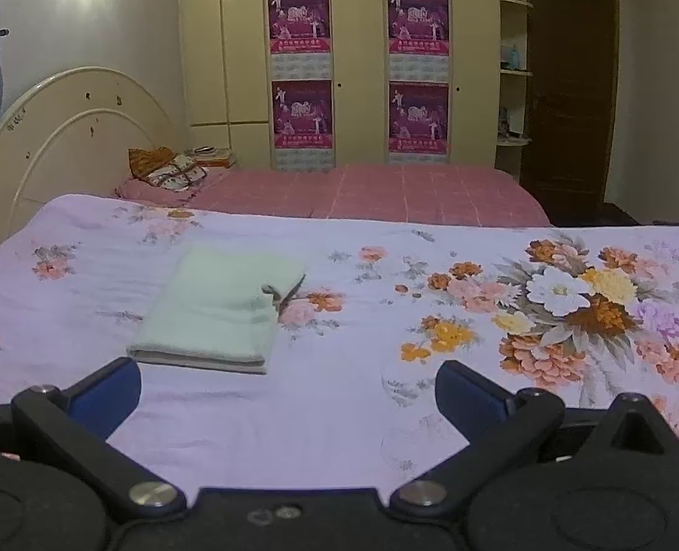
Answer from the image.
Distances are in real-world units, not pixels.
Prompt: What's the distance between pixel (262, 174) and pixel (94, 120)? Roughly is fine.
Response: Approximately 1.0m.

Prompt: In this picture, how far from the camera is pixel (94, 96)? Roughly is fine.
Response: It's 1.7m away.

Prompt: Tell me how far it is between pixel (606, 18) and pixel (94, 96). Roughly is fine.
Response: 3.6m

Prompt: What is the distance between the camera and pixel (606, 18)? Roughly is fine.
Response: 2.7m from the camera.

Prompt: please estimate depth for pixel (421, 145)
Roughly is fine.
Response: Depth: 2.9m.

